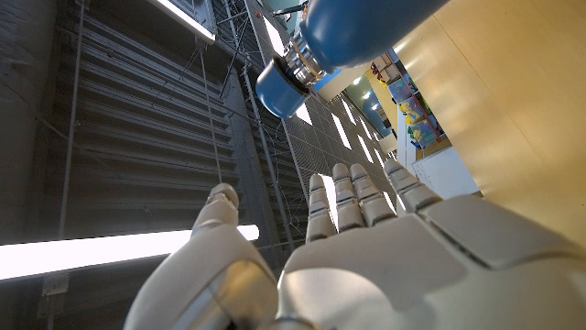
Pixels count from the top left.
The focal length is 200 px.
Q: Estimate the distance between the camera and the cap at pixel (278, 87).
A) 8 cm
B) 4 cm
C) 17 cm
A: C
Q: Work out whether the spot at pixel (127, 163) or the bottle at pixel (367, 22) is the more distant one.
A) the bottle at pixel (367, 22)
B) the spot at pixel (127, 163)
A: B
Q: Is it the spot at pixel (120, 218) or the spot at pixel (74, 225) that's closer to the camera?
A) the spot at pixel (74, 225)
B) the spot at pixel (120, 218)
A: A
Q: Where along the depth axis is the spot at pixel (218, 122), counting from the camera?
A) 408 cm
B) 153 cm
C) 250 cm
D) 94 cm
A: A
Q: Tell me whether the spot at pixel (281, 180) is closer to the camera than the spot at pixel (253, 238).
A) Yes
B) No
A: B
